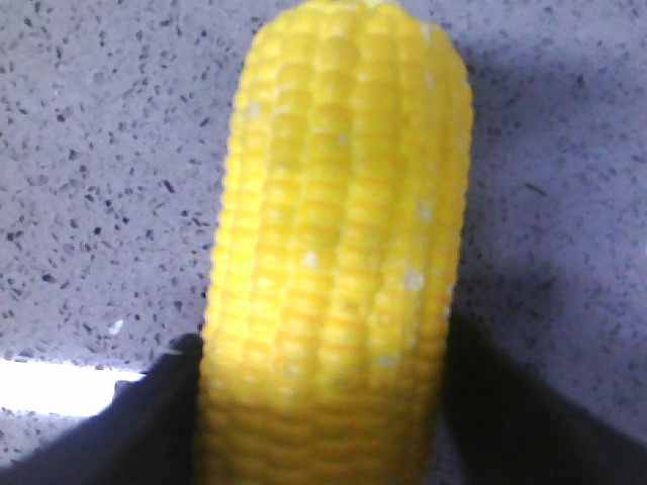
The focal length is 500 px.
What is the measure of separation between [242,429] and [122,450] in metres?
0.022

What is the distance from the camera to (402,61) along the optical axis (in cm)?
8.8

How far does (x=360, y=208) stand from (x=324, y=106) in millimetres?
19

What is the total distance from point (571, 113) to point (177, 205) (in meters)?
0.109

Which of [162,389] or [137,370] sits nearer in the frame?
[162,389]

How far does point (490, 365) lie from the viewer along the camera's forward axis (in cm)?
9.3

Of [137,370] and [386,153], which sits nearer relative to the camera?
[386,153]

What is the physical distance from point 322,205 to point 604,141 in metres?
0.094

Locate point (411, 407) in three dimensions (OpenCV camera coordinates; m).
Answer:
(0.016, 0.031, 0.089)

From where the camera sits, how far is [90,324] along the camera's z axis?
0.127 metres

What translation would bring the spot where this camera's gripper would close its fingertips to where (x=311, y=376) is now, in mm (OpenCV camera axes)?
(-4, -7, -32)

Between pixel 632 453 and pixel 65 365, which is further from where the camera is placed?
pixel 65 365

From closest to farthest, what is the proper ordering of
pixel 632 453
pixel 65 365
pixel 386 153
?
1. pixel 632 453
2. pixel 386 153
3. pixel 65 365

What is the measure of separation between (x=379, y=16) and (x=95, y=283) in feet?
0.307

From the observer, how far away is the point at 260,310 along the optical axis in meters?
0.086

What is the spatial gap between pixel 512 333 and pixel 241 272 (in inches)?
3.14

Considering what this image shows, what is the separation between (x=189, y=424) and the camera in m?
0.096

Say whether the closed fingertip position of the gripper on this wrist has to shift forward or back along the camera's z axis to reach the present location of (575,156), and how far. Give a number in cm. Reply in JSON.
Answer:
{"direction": "forward", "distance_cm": 2.0}

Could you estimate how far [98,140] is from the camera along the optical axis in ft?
0.429

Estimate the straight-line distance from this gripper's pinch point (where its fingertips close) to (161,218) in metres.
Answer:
0.058

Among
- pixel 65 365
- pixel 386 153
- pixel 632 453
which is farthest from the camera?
pixel 65 365

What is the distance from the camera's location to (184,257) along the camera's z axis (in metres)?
0.130

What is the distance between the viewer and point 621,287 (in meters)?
0.134

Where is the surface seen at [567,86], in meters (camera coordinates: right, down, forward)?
(0.068, -0.039, 0.137)

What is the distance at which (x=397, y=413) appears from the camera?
0.286 feet

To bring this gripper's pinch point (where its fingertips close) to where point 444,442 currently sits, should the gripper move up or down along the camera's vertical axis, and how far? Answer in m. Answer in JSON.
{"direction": "down", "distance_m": 0.022}

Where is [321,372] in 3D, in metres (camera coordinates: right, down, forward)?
(0.000, 0.024, 0.085)
